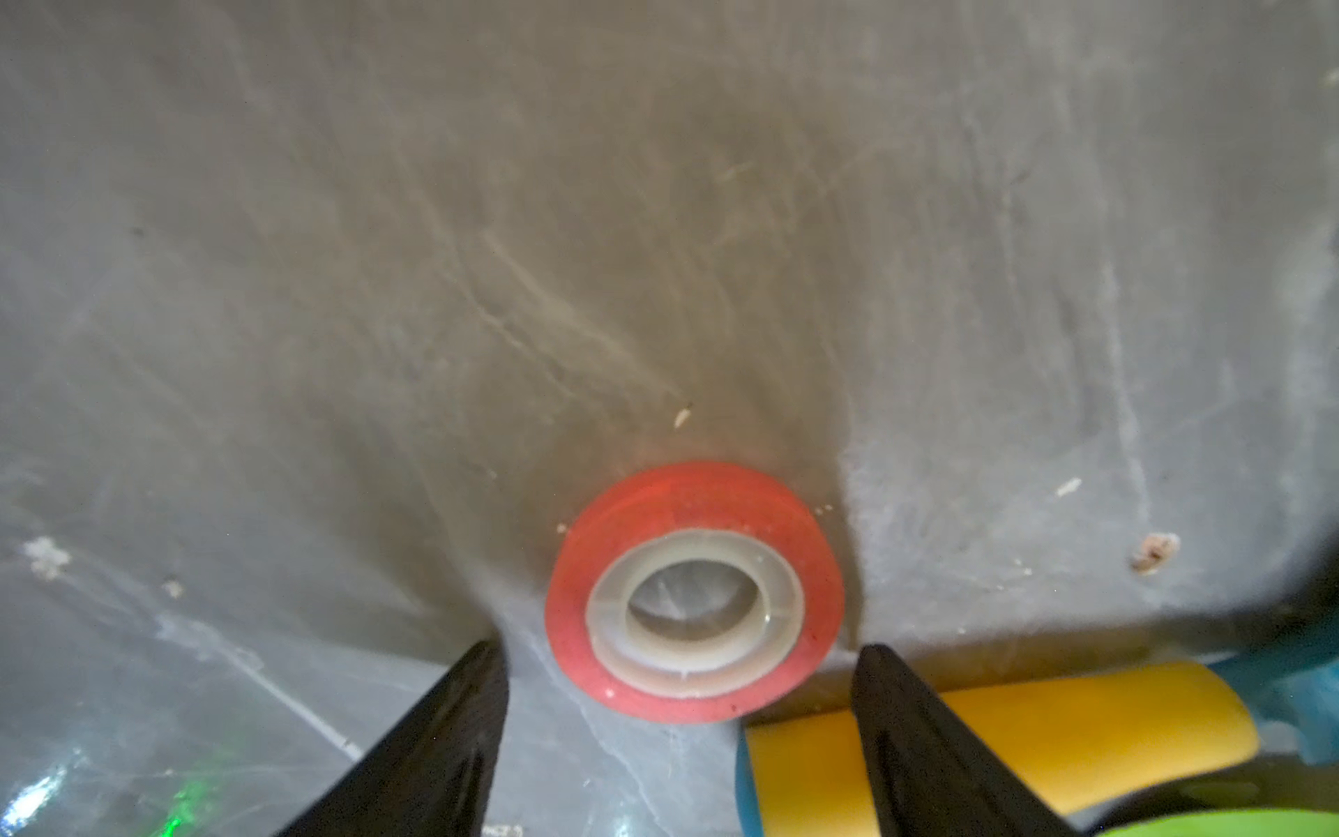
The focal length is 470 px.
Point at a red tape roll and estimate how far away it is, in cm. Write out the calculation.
Pixel: (694, 495)
Endpoints: (548, 592), (843, 592)
Apparent size = 843 - 548 = 295 px
Real size ≈ 5.3 cm
Distance = focal length * real size / apparent size = 470 * 5.3 / 295 = 8.4 cm
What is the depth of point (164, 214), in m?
0.064
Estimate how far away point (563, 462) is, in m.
0.082
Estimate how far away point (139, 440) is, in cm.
7.7
